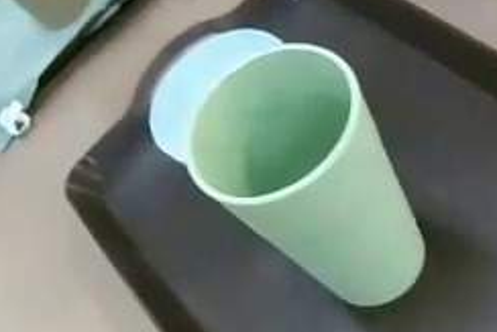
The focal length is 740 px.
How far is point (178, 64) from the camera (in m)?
0.537
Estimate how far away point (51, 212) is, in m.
0.609
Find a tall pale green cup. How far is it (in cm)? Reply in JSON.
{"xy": [288, 149], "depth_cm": 40.0}
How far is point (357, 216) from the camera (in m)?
0.346
